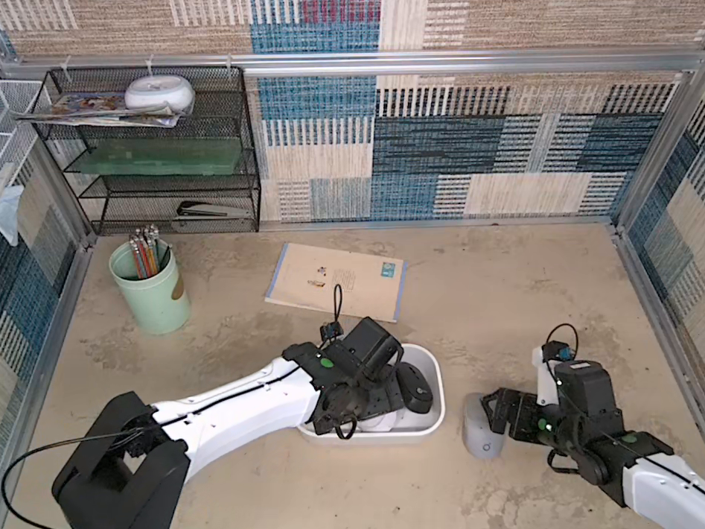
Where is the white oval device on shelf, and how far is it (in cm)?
(176, 93), 89.5 cm
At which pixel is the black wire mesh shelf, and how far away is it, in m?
(189, 179), 1.163 m
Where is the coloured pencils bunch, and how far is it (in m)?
(149, 254), 0.975 m
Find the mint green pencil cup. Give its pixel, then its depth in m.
(159, 304), 1.008 m
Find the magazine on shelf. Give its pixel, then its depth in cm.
(98, 109), 93.4 cm
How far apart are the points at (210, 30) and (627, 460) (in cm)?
85.5
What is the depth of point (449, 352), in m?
1.032
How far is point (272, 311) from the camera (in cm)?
108.2
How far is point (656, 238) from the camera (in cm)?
116.1
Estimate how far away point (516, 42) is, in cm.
95.9
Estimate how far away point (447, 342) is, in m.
1.043
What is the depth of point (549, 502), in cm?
86.2
